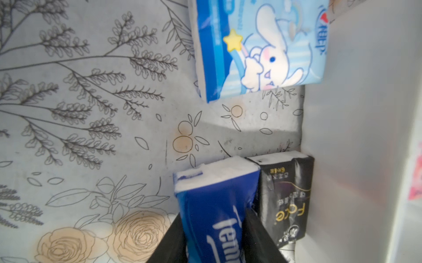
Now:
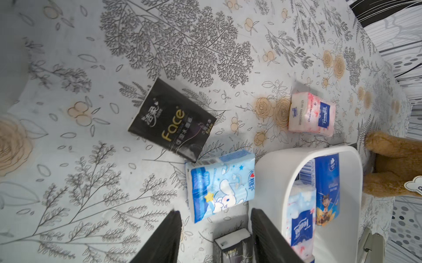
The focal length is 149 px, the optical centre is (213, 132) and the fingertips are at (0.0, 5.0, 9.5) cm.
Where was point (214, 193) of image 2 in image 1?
[244, 36]
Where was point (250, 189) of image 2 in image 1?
[318, 50]
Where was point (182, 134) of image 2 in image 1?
out of view
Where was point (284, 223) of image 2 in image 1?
out of view
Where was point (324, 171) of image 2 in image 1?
out of view
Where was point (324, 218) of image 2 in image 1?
out of view
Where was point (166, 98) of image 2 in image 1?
out of view
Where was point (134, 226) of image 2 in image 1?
[106, 106]
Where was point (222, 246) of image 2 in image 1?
[260, 162]
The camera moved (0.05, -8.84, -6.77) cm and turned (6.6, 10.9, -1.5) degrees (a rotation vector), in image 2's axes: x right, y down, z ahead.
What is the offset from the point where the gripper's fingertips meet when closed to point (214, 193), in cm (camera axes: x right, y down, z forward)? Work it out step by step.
In image 1: (244, 36)
Lens distortion: small
Corrected for the turn = (244, 36) rotated by (-6.6, -10.9, 1.5) degrees = (216, 61)
Parallax in y = 61 - 193 = -132 px
Pixels from centre = 61 - 132 = -71 px
Depth = (focal length × move down - pixels from centre × move ahead) / parallax = (149 × (-8.84) - (-71) × (-6.77)) / (-132) = (-1317.16 - 480.67) / (-132) = -1797.83 / (-132) = 13.6 cm
Right of the camera ≈ 0.1 cm
Down from the camera ≈ 5.3 cm
Offset = (right, down, depth) - fingertips = (0.1, 5.3, 13.6) - (0.0, 5.0, 9.5) = (0.1, 0.3, 4.1) cm
If I closed now, would that point be between the fingertips? no
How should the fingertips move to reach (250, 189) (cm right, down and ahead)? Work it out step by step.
In image 1: (318, 50)
Lens distortion: small
Corrected for the turn = (318, 50) rotated by (-6.6, -10.9, 1.5) degrees = (278, 80)
Parallax in y = 80 - 189 = -109 px
Pixels from centre = 80 - 132 = -52 px
Depth = (focal length × move down - pixels from centre × move ahead) / parallax = (149 × (-8.84) - (-52) × (-6.77)) / (-109) = (-1317.16 - 352.04) / (-109) = -1669.2 / (-109) = 15.3 cm
Right of the camera ≈ 3.8 cm
Down from the camera ≈ 5.5 cm
Offset = (right, down, depth) - fingertips = (3.8, 5.5, 15.3) - (0.0, 5.0, 9.5) = (3.8, 0.5, 5.8) cm
If I closed now, would that point be between the fingertips? no
